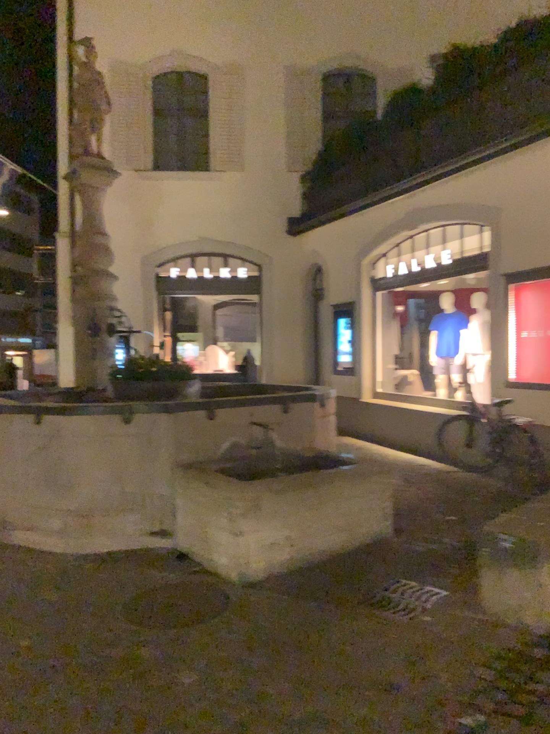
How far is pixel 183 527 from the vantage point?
4293 mm

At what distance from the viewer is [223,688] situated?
2.77 meters

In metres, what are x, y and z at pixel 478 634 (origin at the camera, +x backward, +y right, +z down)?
(-3.18, 1.06, 1.42)

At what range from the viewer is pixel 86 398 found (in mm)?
4707

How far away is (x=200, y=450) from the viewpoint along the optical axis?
16.1 feet

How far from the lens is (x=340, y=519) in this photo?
4.33m

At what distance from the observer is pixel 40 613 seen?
3.57 m

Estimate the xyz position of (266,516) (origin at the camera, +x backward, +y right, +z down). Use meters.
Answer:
(-4.02, -0.05, 1.03)

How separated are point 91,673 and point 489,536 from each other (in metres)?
2.21

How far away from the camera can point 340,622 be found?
3.38m

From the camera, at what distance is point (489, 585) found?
3.76 meters

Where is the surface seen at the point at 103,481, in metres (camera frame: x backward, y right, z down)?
(-4.68, -1.30, 0.94)

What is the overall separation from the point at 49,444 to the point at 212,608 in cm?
191

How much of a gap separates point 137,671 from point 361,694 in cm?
106

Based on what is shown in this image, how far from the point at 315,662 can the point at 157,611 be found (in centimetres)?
105

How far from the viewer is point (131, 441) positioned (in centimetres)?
470

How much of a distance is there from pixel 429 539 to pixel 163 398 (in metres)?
2.26
